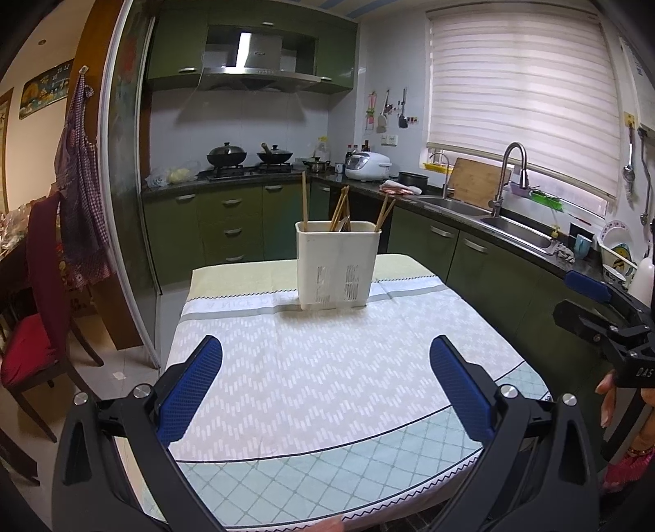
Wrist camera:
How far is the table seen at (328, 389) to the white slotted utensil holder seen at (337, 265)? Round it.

21 cm.

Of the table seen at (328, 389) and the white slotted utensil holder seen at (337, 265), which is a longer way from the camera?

The white slotted utensil holder.

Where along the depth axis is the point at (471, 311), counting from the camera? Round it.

49 cm.

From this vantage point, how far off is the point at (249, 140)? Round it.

201 cm.

